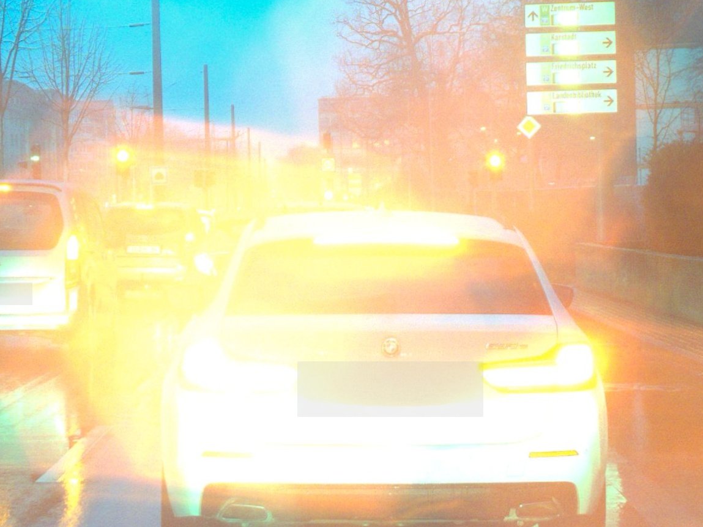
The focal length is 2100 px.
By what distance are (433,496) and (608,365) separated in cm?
82

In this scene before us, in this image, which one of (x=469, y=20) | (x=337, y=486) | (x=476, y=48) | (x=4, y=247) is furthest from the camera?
(x=476, y=48)

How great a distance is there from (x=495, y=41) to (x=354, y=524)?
33.5 meters

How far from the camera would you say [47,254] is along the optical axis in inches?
808

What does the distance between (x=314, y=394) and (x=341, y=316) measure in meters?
0.31

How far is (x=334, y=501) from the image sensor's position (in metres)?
7.78

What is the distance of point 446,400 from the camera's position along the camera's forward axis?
7.86 m

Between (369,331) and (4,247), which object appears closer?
(369,331)

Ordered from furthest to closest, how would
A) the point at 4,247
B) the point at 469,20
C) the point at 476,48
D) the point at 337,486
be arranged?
the point at 476,48 > the point at 469,20 > the point at 4,247 > the point at 337,486

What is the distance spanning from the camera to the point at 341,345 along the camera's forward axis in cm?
788

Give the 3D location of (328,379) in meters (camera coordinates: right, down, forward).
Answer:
(-0.08, 0.43, 7.84)

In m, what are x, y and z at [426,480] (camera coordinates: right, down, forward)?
(0.28, 0.80, 7.82)

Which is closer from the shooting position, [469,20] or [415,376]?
[415,376]

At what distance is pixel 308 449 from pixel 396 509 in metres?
0.40

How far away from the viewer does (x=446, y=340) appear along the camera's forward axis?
786 cm

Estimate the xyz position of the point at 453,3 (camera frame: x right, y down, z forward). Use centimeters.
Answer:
(237, -598, 4843)

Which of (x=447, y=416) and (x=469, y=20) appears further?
(x=469, y=20)

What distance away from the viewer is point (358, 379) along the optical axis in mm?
7897

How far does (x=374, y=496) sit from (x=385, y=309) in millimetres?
696

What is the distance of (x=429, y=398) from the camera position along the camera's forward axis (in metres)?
7.88

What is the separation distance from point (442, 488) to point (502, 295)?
749 mm

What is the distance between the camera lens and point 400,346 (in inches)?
310

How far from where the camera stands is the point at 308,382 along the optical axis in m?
7.87
